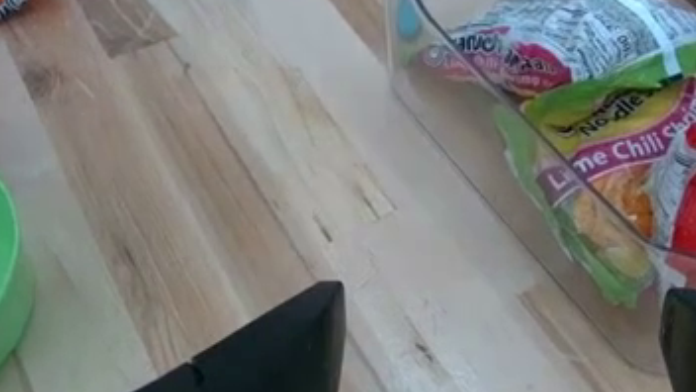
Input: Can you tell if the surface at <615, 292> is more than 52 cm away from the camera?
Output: no
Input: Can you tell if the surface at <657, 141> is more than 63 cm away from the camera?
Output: no
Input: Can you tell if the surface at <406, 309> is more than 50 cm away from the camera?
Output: no
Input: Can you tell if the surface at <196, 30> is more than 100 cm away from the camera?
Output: no
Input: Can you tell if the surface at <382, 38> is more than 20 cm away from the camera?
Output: yes
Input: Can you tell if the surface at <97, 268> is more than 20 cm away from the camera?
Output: yes
